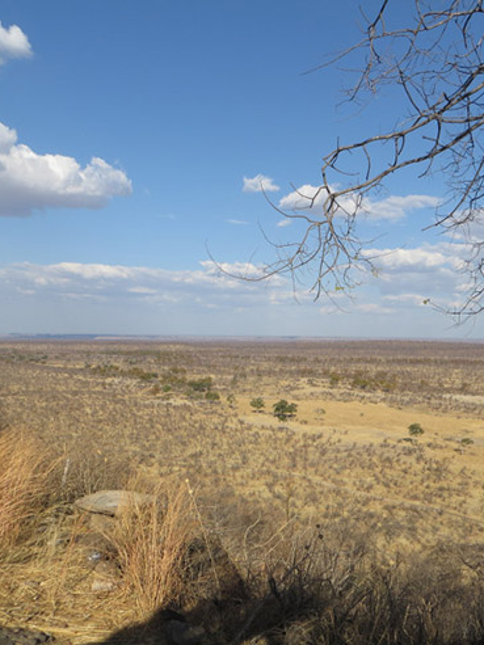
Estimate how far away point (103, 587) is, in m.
3.838
